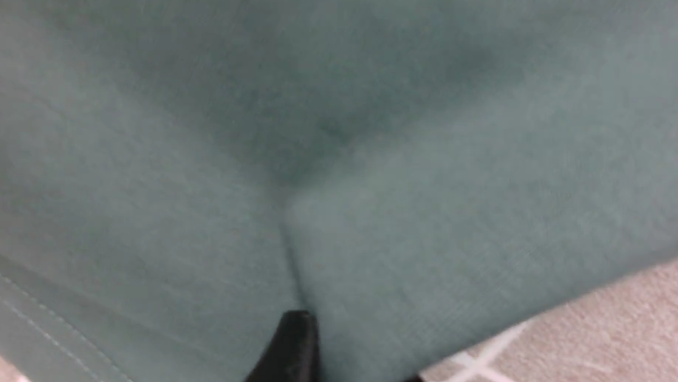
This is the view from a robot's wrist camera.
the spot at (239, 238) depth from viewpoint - 122 millimetres
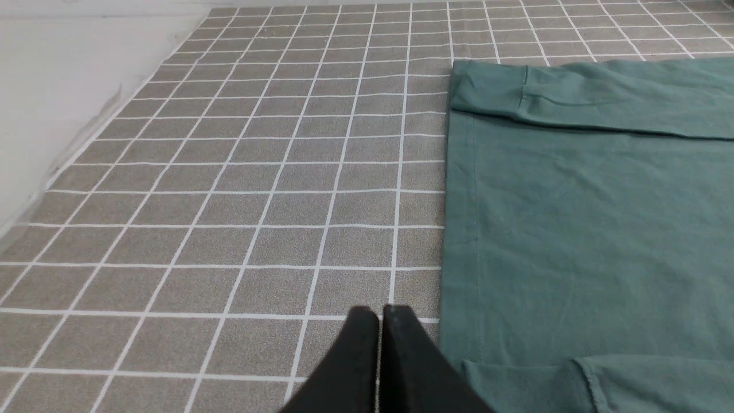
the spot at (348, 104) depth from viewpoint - 489 millimetres
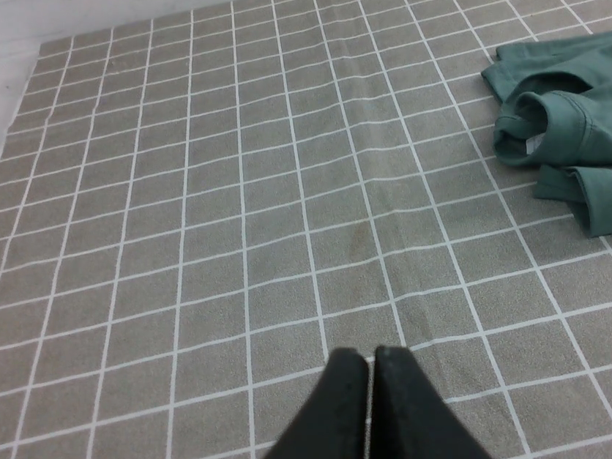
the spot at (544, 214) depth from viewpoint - 442 millimetres
